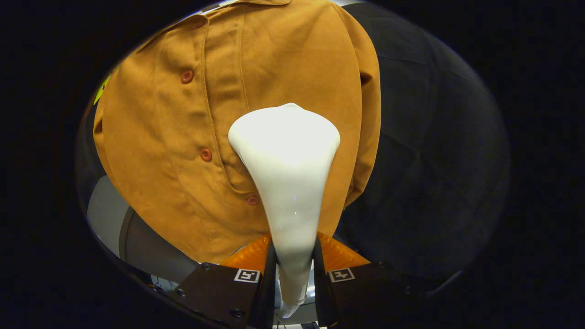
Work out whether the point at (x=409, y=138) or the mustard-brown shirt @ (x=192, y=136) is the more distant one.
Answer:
The point at (x=409, y=138).
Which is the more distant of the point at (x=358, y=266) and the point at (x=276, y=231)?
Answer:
The point at (x=276, y=231).
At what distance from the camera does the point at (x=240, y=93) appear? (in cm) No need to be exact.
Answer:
11 cm.
